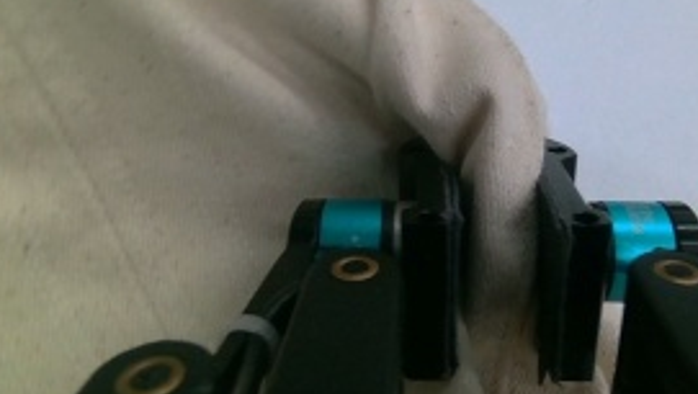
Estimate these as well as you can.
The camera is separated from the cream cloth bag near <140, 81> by 0.098 m.
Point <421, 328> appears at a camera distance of 0.084 m.
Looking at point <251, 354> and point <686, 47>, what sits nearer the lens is point <251, 354>.
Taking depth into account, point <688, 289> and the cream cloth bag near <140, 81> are 0.089 m apart.
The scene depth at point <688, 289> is 0.064 m.
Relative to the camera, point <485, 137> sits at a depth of 0.090 m.
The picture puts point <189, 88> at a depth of 0.098 m.
